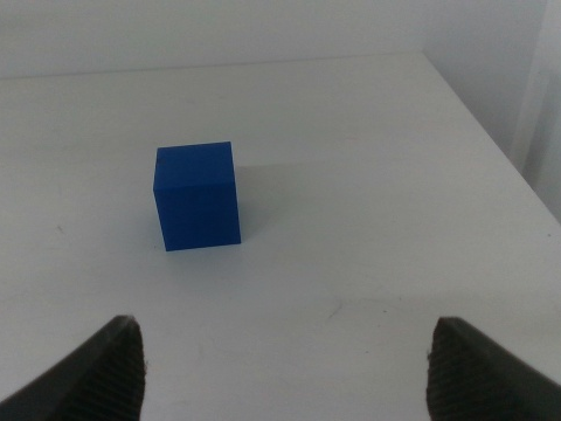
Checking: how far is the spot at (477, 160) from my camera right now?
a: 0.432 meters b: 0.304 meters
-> a
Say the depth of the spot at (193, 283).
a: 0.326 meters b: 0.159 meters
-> a
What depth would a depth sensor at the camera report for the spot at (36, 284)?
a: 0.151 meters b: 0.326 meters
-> b
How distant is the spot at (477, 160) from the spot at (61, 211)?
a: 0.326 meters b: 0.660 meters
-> a
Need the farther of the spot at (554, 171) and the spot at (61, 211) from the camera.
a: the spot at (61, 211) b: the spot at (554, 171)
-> b
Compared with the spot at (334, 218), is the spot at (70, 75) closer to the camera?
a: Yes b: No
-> b
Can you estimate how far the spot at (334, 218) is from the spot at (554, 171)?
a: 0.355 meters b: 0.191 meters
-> a
